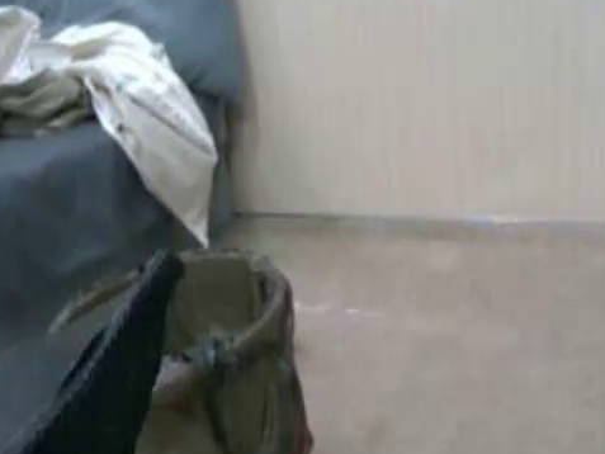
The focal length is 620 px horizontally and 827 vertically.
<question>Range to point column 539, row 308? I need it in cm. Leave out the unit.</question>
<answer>113.3</answer>
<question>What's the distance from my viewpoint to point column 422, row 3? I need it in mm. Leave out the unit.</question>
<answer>1480</answer>
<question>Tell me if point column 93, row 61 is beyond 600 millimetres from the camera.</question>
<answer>yes</answer>
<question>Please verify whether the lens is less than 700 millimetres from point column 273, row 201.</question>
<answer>no</answer>
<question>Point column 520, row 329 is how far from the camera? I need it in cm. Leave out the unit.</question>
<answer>108.3</answer>
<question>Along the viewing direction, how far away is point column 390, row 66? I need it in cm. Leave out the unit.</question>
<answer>155.2</answer>
